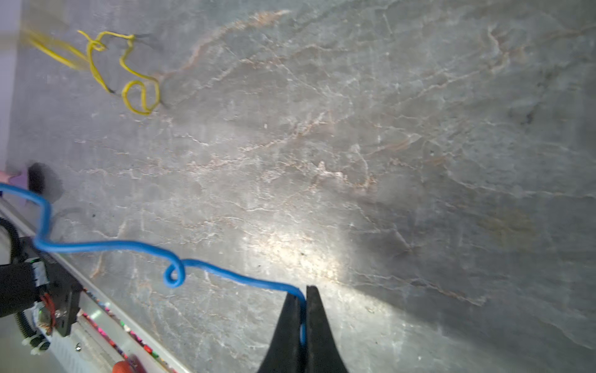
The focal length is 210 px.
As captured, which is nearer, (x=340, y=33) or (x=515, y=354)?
(x=515, y=354)

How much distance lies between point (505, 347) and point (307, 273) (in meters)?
0.108

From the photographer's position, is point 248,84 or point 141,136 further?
point 141,136

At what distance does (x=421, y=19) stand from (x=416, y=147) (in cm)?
7.0

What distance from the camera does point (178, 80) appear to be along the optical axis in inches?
8.10

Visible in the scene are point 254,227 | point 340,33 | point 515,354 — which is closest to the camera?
point 515,354

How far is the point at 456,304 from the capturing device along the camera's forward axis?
11.2 centimetres

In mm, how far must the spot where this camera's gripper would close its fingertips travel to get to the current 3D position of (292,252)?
58

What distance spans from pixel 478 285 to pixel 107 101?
0.391 metres

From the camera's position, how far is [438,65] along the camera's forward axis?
11.8cm

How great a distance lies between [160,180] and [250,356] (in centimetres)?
17.4

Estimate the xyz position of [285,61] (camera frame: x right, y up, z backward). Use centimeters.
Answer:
(-1.2, 8.3, -15.7)

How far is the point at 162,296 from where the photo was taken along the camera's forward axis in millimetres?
211

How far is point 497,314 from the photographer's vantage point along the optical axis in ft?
0.346

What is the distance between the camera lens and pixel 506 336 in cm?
10.4

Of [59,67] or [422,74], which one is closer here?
[422,74]

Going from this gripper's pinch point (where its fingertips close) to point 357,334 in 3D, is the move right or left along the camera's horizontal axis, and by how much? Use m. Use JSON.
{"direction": "right", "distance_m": 0.037}

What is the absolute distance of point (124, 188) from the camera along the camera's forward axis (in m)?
0.242

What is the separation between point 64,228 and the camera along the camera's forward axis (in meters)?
0.303

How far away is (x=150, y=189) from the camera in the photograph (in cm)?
22.1

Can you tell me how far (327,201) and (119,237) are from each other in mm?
257

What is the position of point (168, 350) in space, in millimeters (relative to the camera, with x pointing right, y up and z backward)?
(-132, -158, -207)

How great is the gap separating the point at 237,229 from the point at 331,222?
0.081m

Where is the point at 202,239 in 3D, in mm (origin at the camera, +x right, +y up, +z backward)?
(-90, -51, -189)

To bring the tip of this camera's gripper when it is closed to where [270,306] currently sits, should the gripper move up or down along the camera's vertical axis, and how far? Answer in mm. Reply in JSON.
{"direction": "down", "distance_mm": 40}

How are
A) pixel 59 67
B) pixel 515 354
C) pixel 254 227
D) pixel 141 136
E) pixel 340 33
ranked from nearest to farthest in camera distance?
1. pixel 515 354
2. pixel 340 33
3. pixel 254 227
4. pixel 141 136
5. pixel 59 67

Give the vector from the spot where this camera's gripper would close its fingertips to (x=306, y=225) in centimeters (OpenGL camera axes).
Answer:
(0.5, 2.0, -5.4)
